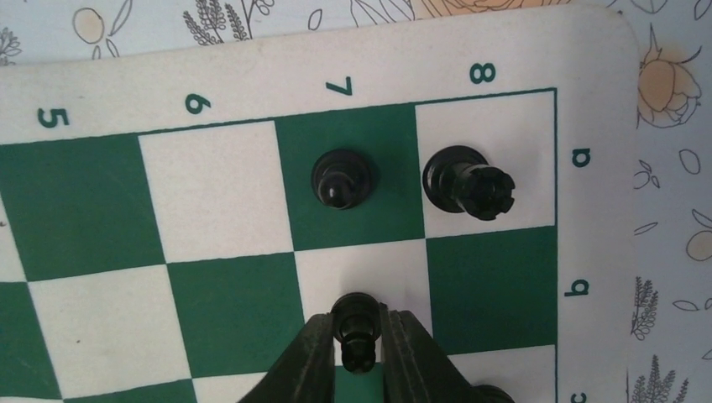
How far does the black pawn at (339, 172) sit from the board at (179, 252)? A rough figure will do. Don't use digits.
five centimetres
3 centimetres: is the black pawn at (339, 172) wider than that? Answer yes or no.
no
